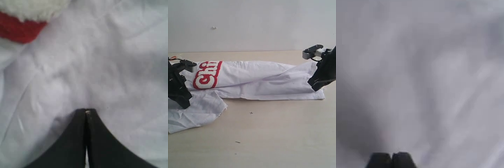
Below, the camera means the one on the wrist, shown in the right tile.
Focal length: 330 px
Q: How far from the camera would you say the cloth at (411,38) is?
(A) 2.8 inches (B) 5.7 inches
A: B
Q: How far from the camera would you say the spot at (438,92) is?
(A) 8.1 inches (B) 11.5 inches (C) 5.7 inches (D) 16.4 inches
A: C
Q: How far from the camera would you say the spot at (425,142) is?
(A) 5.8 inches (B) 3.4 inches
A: A
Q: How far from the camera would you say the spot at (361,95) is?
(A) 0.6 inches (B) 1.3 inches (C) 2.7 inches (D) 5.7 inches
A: D
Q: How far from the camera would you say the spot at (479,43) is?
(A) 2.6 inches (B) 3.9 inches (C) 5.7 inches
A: C
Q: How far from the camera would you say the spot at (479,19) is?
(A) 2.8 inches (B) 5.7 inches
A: B
